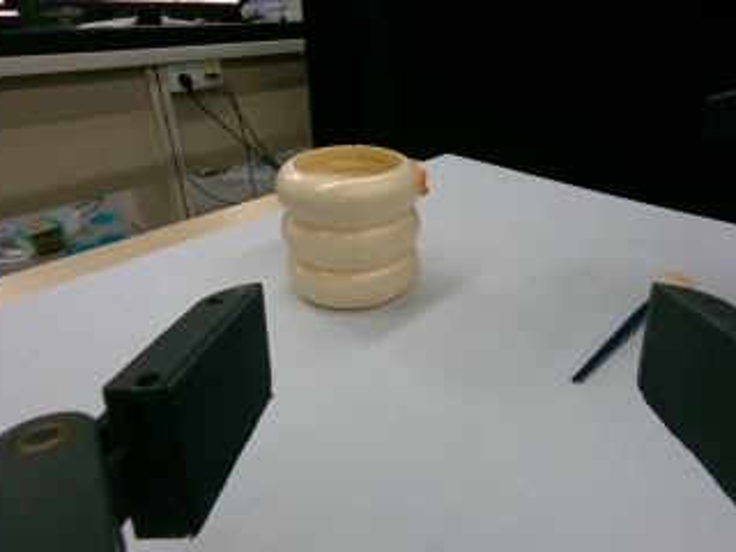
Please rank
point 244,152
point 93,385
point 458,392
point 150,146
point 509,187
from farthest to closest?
point 244,152
point 150,146
point 509,187
point 93,385
point 458,392

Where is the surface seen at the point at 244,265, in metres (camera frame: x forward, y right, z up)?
(0.441, -0.104, 0.009)

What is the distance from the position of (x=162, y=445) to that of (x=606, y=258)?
1.436 feet

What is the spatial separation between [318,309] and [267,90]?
4.998 ft

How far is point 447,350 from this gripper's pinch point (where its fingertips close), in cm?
22.1

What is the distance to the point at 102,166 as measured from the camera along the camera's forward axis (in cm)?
156.0

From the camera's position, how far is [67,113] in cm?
145.8

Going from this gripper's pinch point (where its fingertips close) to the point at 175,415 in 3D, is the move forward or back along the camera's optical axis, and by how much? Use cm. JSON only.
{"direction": "back", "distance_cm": 4.5}

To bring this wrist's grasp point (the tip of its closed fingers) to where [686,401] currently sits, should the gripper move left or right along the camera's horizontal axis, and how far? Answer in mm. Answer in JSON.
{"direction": "right", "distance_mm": 37}

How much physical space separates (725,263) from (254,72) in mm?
1578

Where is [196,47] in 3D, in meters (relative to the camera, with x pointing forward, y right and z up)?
(1.451, -0.477, 0.644)

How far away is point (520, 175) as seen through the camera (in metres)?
0.636

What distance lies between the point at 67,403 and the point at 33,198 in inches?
57.51

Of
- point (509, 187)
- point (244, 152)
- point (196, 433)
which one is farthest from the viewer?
point (244, 152)

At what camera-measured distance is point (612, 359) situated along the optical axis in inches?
12.23

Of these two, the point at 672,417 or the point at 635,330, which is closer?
the point at 672,417

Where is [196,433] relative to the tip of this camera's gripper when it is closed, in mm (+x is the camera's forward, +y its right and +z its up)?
(-40, -44, -14)

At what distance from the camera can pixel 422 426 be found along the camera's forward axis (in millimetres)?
271

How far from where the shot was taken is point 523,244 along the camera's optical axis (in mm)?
457

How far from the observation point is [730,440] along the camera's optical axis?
0.075 m

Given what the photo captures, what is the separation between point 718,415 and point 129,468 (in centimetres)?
8.9

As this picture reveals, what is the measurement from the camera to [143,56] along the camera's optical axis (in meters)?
1.395

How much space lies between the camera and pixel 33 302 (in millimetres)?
399

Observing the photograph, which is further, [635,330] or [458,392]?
[635,330]

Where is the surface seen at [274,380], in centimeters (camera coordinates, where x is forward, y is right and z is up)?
(30.9, -5.5, -6.3)

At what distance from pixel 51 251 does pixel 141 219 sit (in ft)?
1.214
